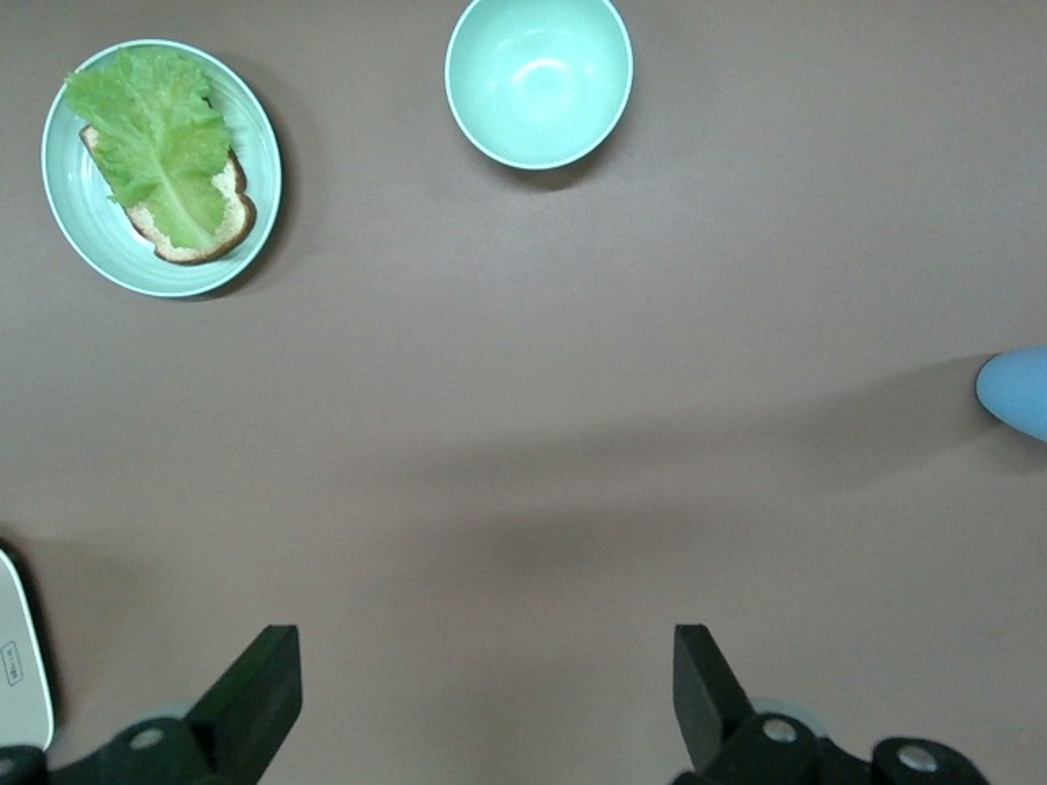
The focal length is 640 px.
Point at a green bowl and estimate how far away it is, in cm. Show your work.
Pixel: (540, 69)
Edge pixels: (445, 85), (630, 85)
Apparent size = 630 - 445 = 185 px
Actual size: about 13.3 cm
Distance = focal length * actual size / apparent size = 640 * 13.3 / 185 = 46.0 cm
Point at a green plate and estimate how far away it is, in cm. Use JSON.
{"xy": [92, 221], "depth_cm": 52.5}
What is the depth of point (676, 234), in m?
0.509
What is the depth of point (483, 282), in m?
0.525
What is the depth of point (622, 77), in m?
0.450
